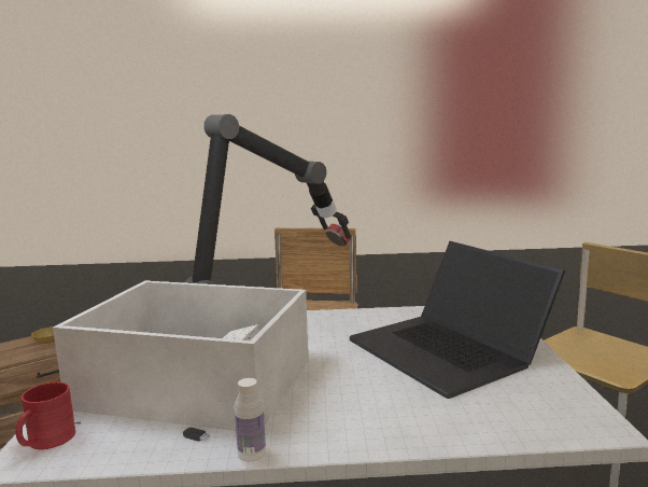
Q: Could you estimate how far the laptop seen at (470, 321) is from the camera, in meters? No need to be exact. Reply in plain English.
A: The laptop seen at (470, 321) lies at roughly 1.3m from the camera.
Q: I'm trying to figure out if the spot at pixel (501, 330) or the mug seen at (46, 416) is closer to the camera. Which? Reply in plain English.
A: Of the spot at pixel (501, 330) and the mug seen at (46, 416), the shallower in depth is the mug seen at (46, 416).
Q: Which has more distance from the camera: the bottle seen at (250, 421) or the can seen at (337, 235)? Reply in plain English.
A: Between the can seen at (337, 235) and the bottle seen at (250, 421), the more distant from the lens is the can.
